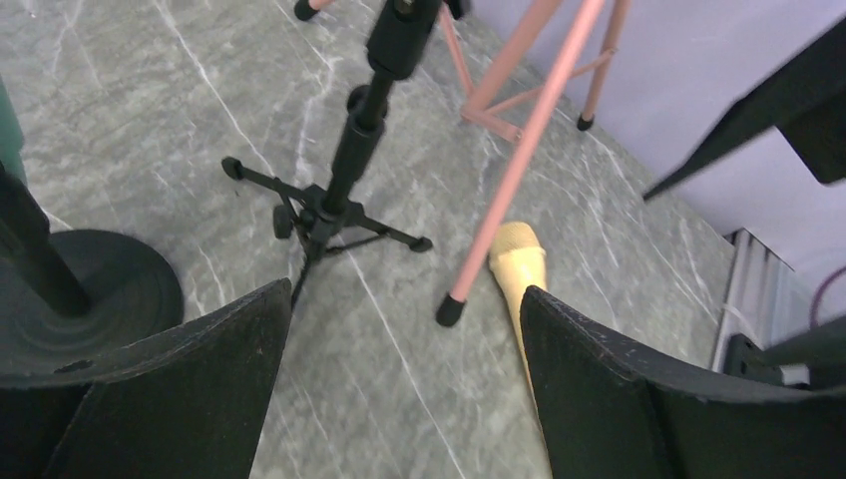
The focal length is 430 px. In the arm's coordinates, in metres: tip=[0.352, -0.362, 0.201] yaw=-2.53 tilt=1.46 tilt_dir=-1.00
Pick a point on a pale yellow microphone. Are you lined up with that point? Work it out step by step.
Pale yellow microphone: pixel (518, 254)
Where the gripper would land, going straight down: (314, 400)
Gap right in the image ≈ 0.144 m
Gap up in the image ≈ 0.120 m
Image right, in the arm's axes = (cos(yaw), sin(yaw)) = (cos(-2.53), sin(-2.53)) = (-0.819, -0.574)
Image up, in the arm's axes = (-sin(yaw), cos(yaw)) = (0.574, -0.819)
Move = gap right × image right + gap up × image up = 0.144 × (-0.819, -0.574) + 0.120 × (0.574, -0.819) = (-0.049, -0.181) m
Target = tip + move = (0.352, -0.362) + (-0.049, -0.181) = (0.303, -0.543) m
Distance to move = √((-0.049)² + (-0.181)²) = 0.188 m
Lined up (within 0.02 m)? 0.188 ≥ 0.02, so no
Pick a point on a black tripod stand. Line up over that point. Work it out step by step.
Black tripod stand: pixel (330, 214)
Where the gripper would land, going straight down: (314, 400)
Gap right in the image ≈ -0.019 m (measured parallel to the ground, though from here the point appears right of the landing spot)
Gap up in the image ≈ 0.086 m
Image right, in the arm's axes = (cos(yaw), sin(yaw)) = (cos(-2.53), sin(-2.53)) = (-0.819, -0.574)
Image up, in the arm's axes = (-sin(yaw), cos(yaw)) = (0.574, -0.819)
Move = gap right × image right + gap up × image up = -0.019 × (-0.819, -0.574) + 0.086 × (0.574, -0.819) = (0.065, -0.060) m
Target = tip + move = (0.352, -0.362) + (0.065, -0.060) = (0.417, -0.422) m
Distance to move = √(0.065² + (-0.060)²) = 0.088 m
Lined up to begin with (within 0.02 m)? 0.088 ≥ 0.02, so no
